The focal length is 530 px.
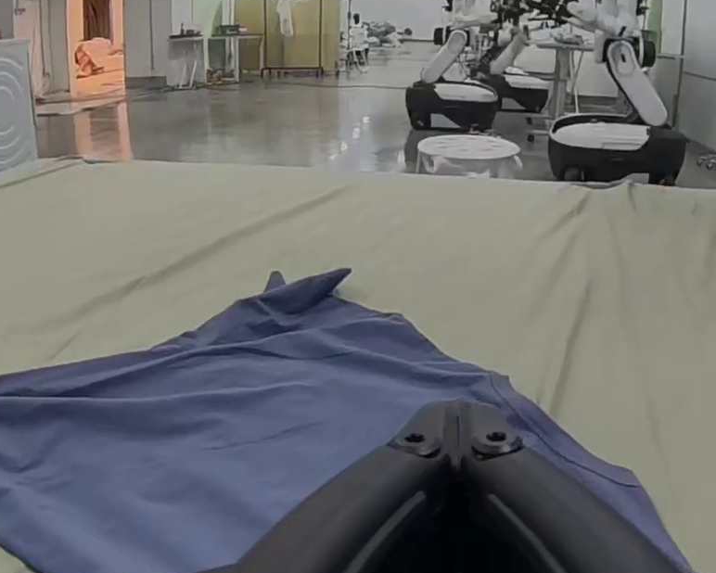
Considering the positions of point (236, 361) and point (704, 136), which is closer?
point (236, 361)

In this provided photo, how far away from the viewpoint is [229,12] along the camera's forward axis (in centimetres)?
741.2

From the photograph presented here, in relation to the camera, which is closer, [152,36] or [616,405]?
[616,405]

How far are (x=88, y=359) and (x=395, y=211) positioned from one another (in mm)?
576

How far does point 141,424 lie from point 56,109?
6772 mm

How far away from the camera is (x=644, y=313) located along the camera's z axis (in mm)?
558

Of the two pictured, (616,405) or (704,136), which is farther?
(704,136)

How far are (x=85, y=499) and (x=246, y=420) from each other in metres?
0.149

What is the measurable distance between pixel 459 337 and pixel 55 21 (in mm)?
8621

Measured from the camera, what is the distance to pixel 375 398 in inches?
18.03

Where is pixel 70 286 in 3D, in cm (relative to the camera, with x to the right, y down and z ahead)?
(-39.7, 1.4, 67.0)

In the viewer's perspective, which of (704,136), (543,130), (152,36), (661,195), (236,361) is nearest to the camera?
(236,361)

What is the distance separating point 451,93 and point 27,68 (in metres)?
2.912

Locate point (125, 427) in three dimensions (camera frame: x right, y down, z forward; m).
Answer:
(-0.202, 0.126, 0.427)

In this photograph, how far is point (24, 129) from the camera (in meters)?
2.688

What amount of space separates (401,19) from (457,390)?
778.9 cm

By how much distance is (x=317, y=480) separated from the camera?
0.380 metres

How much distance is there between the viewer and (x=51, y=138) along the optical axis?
431.8 cm

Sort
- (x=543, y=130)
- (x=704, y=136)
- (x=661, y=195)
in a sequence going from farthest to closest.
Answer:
(x=543, y=130) → (x=704, y=136) → (x=661, y=195)

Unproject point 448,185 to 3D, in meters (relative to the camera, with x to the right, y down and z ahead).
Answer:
(0.187, -0.208, 1.068)

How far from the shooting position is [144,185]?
1.100 meters

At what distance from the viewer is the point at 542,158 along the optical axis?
10.138 ft

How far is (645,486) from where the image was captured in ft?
1.128
